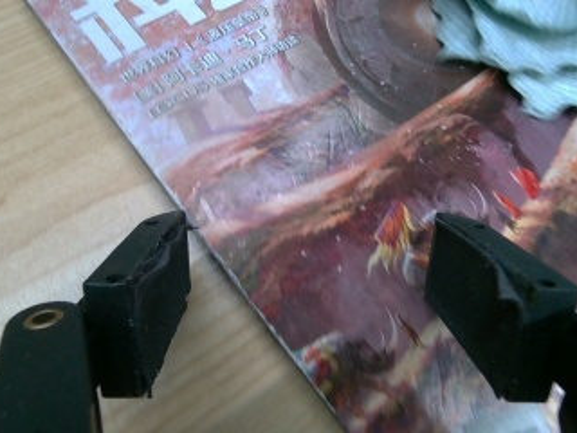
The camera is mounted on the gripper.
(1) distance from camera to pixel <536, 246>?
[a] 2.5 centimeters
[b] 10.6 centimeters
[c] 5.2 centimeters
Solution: b
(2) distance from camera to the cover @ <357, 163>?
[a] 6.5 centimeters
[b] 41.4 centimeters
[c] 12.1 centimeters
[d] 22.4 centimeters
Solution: c
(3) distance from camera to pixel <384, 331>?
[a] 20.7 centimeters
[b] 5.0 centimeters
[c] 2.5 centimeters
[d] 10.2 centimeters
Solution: d
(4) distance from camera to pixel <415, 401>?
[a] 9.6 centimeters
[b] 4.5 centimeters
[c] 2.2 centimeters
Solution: a
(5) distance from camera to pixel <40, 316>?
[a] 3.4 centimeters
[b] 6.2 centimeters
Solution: b
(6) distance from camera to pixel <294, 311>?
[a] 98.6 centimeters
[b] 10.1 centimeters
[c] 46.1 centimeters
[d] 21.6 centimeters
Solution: b
